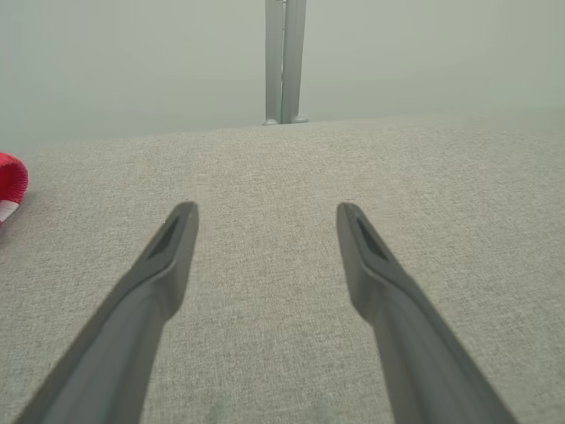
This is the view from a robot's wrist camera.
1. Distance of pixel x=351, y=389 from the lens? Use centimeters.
About 17.2 cm
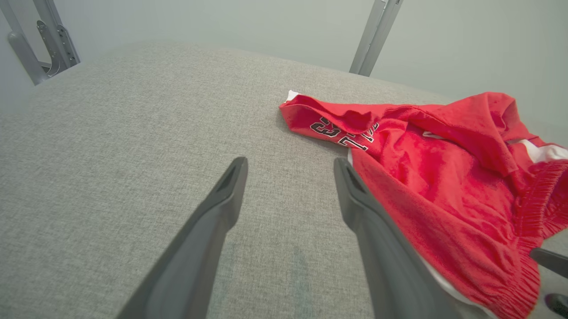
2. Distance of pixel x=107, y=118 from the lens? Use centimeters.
About 21.0 cm
